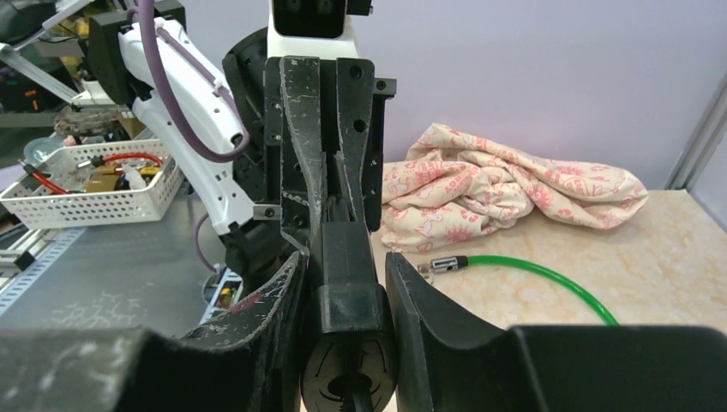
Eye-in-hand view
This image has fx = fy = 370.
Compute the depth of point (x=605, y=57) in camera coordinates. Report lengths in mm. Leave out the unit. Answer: 623
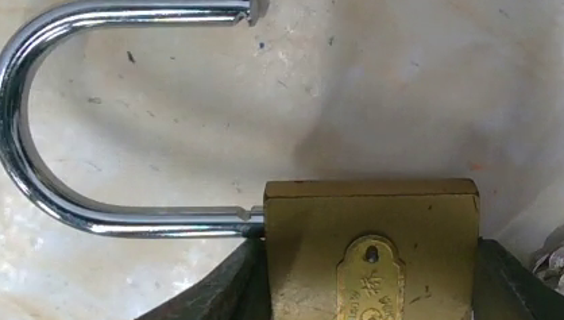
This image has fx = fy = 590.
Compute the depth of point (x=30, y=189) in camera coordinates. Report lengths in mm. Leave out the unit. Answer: 149
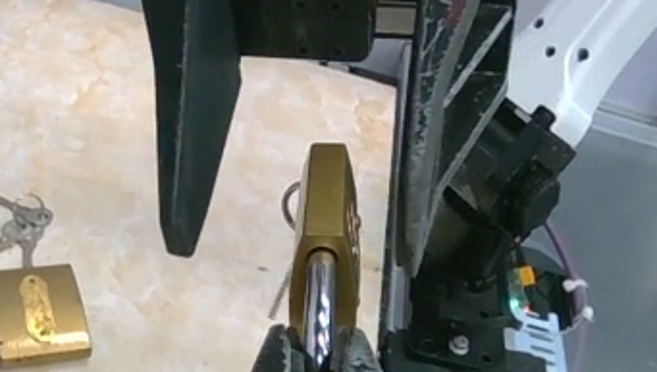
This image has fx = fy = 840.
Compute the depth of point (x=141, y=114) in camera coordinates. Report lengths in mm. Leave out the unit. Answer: 665
